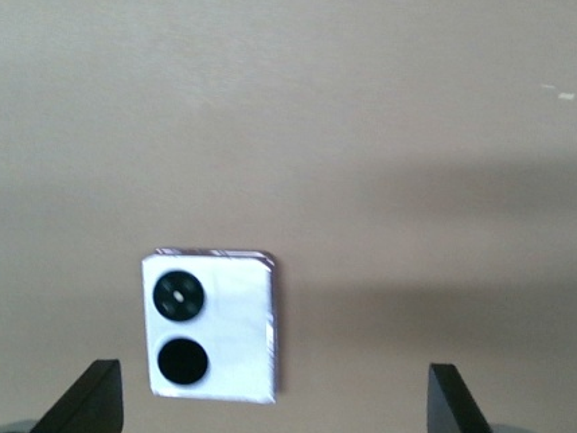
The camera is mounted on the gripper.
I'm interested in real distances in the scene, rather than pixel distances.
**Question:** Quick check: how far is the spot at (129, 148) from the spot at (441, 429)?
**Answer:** 0.237 metres

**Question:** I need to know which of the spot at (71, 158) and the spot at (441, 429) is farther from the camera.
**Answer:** The spot at (71, 158)

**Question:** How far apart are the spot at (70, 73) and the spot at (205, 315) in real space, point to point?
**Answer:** 0.161 metres

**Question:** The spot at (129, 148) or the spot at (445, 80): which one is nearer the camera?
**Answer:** The spot at (445, 80)

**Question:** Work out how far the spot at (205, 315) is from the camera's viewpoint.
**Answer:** 0.304 metres

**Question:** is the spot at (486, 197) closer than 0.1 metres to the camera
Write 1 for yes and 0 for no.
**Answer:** 0

